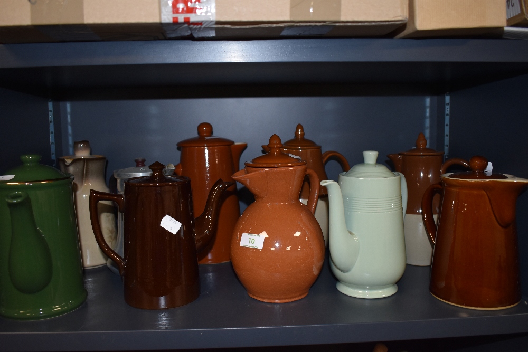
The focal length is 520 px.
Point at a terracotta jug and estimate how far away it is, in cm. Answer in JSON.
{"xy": [278, 228], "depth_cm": 76.0}
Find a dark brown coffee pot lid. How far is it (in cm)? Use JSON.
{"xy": [157, 177], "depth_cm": 77.6}
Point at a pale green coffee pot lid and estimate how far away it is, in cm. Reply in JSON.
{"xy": [369, 168], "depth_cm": 79.4}
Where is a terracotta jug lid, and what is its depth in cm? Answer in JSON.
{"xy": [275, 157], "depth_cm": 77.6}
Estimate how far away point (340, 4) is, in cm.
67.2
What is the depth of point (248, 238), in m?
0.77
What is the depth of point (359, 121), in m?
1.09
